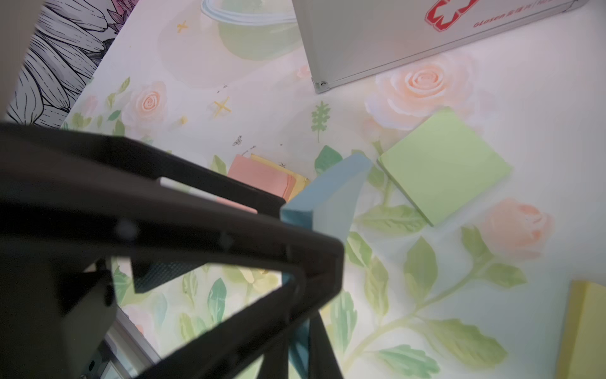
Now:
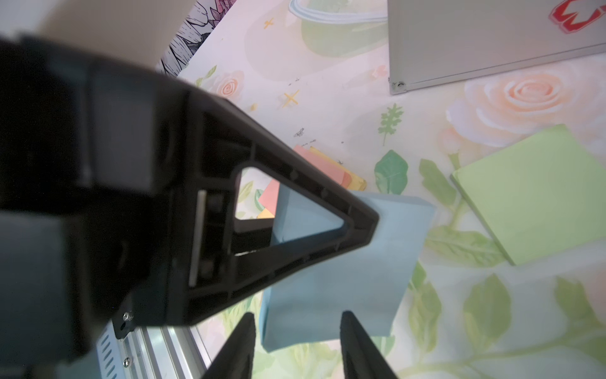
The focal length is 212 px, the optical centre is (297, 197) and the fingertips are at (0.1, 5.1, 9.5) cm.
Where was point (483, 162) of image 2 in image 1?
[399, 144]
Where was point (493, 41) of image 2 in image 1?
[389, 40]
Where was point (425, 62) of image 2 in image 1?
[340, 62]
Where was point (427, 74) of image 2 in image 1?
[344, 71]
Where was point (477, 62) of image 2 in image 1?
[381, 58]
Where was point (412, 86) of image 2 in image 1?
[333, 83]
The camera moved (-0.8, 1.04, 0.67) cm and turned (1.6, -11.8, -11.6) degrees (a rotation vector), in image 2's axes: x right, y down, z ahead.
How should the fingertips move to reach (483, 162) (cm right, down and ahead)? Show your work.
Match in image 1: (399, 144)
Lens distortion: small
Without the rotation = (399, 144) rotated by (-1.6, 11.8, 11.6) degrees = (468, 172)
Disparity in x = 468 - 483 = -15 px
Pixels from centre = 468 - 297 = 171 px
Depth = (focal length × move right - pixels from centre × move ahead) / disparity = (212 × (-0.8) - 171 × 0.67) / (-15) = (-169.6 - 114.57) / (-15) = -284.17 / (-15) = 18.9 cm
Right of the camera = (x - centre x) × depth / focal length = (483 - 297) × 18.9 / 212 = 16.6 cm
Down from the camera = (y - centre y) × depth / focal length = (162 - 197) × 18.9 / 212 = -3.1 cm
From the fingertips = (right, down, depth) - fingertips = (16.6, -3.1, 18.9) - (0.1, 5.1, 9.5) = (16.5, -8.2, 9.4) cm
Between the fingers? no
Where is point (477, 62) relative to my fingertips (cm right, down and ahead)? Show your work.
Match in image 1: (381, 58)
Lens distortion: small, but non-square pixels can throw off triangulation
Estimated depth ≈ 19.5 cm
Right of the camera ≈ 16.5 cm
Down from the camera ≈ -11.7 cm
From the fingertips = (right, down, depth) - fingertips = (16.5, -11.7, 19.5) - (0.1, 5.1, 9.5) = (16.4, -16.8, 10.0) cm
Between the fingers? no
